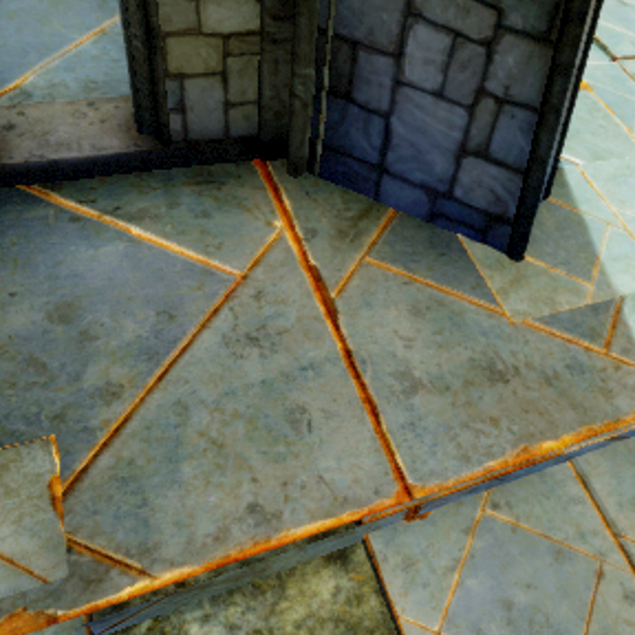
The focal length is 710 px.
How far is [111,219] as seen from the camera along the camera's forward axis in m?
3.93

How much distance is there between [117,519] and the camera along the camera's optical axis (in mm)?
2923

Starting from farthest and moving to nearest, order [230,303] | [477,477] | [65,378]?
1. [230,303]
2. [65,378]
3. [477,477]

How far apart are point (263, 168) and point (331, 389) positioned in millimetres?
1580

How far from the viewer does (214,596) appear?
2.96 metres

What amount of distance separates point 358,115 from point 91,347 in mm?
1775

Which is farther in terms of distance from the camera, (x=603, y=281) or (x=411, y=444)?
(x=603, y=281)

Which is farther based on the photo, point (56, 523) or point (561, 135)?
point (561, 135)

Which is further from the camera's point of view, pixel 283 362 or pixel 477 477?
pixel 283 362

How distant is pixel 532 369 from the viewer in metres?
3.49

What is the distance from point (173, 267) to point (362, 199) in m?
1.17

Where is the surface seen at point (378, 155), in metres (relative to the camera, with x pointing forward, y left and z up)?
(3.97, -0.36, 0.91)

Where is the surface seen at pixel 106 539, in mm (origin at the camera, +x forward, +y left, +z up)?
(2875, 765, -841)

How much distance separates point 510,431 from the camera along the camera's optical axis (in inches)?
128

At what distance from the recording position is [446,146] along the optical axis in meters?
3.70

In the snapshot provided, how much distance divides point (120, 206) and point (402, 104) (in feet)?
5.20

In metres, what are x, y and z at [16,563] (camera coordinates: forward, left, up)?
(2.80, 1.05, -0.89)

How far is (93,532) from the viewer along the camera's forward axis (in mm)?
2889

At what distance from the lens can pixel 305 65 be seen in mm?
3688

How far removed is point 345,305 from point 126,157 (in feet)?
4.70

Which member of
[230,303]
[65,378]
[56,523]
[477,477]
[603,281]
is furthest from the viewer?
[603,281]

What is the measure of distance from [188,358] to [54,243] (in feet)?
3.17

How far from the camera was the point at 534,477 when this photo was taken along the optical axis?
327cm
